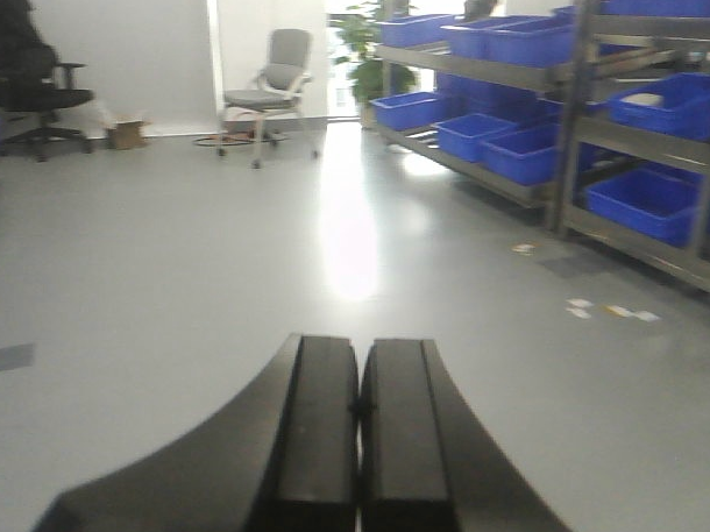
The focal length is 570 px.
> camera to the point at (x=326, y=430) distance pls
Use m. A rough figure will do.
0.1 m
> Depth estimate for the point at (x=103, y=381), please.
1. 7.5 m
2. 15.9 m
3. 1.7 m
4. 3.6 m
3
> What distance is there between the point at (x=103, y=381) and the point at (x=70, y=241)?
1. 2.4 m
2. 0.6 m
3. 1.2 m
3
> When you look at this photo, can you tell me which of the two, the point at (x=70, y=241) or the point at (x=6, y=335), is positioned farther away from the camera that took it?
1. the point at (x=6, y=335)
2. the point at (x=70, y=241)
2
